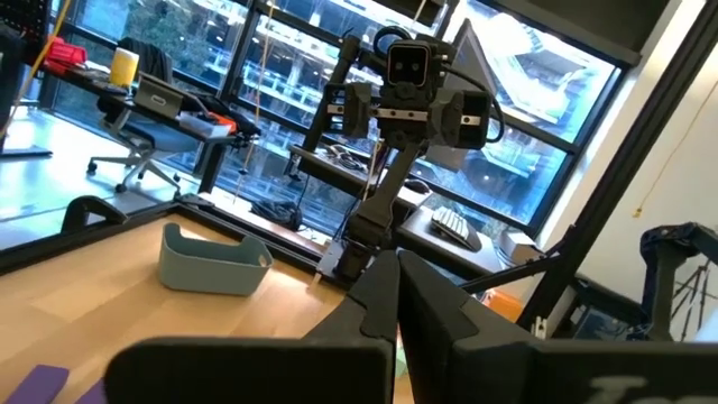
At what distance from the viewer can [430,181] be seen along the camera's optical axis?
11.471ft

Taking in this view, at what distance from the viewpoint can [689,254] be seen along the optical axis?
729 mm

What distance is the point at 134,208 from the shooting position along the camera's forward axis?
248.9cm

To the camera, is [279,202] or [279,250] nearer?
[279,250]

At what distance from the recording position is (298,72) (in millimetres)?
3359

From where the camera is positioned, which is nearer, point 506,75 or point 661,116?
point 661,116

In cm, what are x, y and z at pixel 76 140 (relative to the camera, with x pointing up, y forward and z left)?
(56.5, 312.9, 249.1)

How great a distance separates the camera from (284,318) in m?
0.543

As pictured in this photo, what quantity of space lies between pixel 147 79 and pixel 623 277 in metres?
3.666

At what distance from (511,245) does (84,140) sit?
12.781ft

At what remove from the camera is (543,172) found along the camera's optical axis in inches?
134.63

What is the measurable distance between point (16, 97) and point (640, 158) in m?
2.951

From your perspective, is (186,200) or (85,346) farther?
(186,200)

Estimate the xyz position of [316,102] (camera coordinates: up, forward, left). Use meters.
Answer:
(0.963, 3.394, 0.427)

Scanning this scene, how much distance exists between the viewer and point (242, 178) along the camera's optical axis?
3.455 m

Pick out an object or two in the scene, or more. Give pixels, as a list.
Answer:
- blue-grey cup (214, 260)

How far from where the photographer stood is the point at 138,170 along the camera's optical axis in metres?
2.852

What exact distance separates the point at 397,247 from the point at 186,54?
322.8 cm
